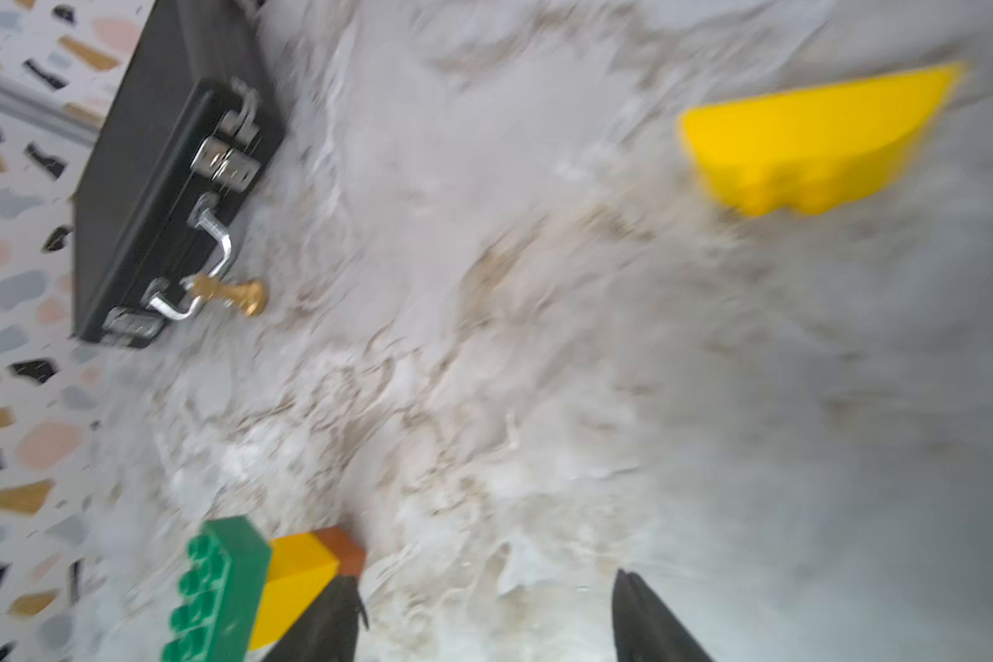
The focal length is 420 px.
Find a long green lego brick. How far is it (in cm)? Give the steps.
Position in the image: (221, 584)
Edges: (183, 602), (255, 619)
Size in the image = √((255 - 183)² + (619 - 602)²) = 74 px
Physical size ≈ 3.3 cm
Distance from the camera = focal length × physical size / size in the image = 420 × 3.3 / 74 = 18.7 cm
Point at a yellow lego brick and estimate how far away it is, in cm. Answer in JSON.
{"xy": [305, 563], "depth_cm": 21.4}
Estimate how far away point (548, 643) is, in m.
0.173
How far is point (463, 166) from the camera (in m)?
0.235
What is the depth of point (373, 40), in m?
0.301
